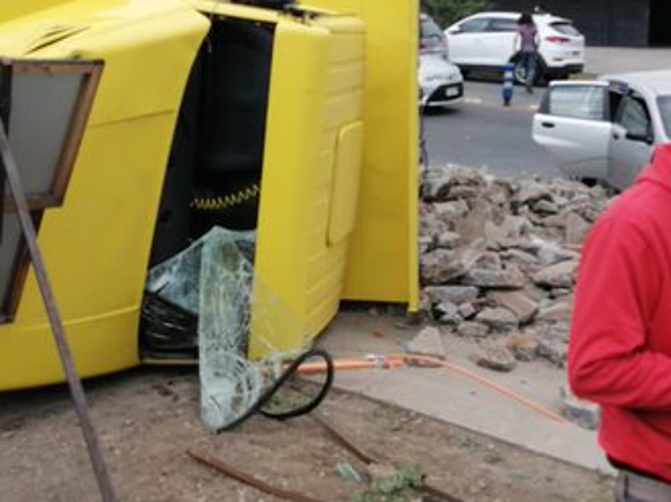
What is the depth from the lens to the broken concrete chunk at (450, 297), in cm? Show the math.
Opposite edges: (422, 297), (478, 293)
Real size across the view ~ 37.7 cm
Size in pixels = sqrt((478 - 422)**2 + (297 - 293)**2) = 56 px
Focal length ~ 1100 px
Distance from the camera = focal length * real size / size in pixels = 1100 * 37.7 / 56 = 740.5 cm
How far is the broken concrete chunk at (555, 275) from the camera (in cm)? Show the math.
Opposite edges: (533, 274), (576, 274)
Real size across the view ~ 30.7 cm
Size in pixels = 576 - 533 = 43 px
Distance from the camera = focal length * real size / size in pixels = 1100 * 30.7 / 43 = 785.3 cm
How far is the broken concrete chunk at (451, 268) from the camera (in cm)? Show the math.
Opposite edges: (421, 265), (476, 261)
Real size across the view ~ 38.0 cm
Size in pixels = sqrt((476 - 421)**2 + (265 - 261)**2) = 55 px
Distance from the camera = focal length * real size / size in pixels = 1100 * 38.0 / 55 = 760.0 cm
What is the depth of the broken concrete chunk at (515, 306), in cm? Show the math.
Opposite edges: (491, 291), (530, 320)
Real size across the view ~ 32.3 cm
Size in pixels = sqrt((530 - 491)**2 + (320 - 291)**2) = 49 px
Distance from the camera = focal length * real size / size in pixels = 1100 * 32.3 / 49 = 725.1 cm
